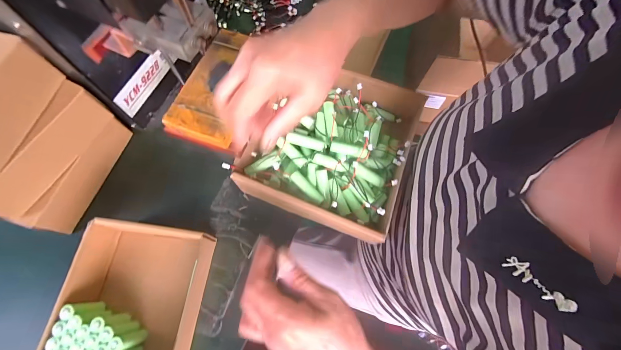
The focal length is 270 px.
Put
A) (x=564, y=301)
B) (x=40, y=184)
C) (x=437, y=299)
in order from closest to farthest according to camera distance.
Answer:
(x=564, y=301)
(x=437, y=299)
(x=40, y=184)

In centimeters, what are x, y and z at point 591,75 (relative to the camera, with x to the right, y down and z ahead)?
(17.2, -6.1, 16.8)

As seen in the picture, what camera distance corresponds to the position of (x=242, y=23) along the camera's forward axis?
0.496 metres

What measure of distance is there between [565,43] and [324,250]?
43.8 cm

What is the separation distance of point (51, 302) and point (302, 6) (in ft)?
2.031

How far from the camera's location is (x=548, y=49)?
0.205m

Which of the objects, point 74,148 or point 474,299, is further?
point 74,148

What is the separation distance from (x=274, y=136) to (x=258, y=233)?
0.583 feet

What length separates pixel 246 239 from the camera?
1.187ft

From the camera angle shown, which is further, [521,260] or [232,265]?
[232,265]

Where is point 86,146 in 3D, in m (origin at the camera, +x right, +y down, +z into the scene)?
(-0.289, -0.037, 0.352)

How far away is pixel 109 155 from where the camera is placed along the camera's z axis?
38.2 centimetres

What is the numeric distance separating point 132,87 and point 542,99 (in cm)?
44.6

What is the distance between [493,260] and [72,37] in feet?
1.418

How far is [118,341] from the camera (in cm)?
27.6

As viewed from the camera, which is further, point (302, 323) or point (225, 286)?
point (225, 286)

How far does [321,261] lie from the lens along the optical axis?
51.7 cm

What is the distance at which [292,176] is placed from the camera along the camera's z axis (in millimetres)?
332

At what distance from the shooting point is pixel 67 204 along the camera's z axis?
34.7cm

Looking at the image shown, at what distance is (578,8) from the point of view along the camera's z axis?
0.186 metres

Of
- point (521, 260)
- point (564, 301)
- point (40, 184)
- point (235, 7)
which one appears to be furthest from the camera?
point (235, 7)

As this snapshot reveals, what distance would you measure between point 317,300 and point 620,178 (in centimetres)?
21.3

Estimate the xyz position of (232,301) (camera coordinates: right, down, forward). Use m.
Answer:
(-0.095, 0.154, 0.333)
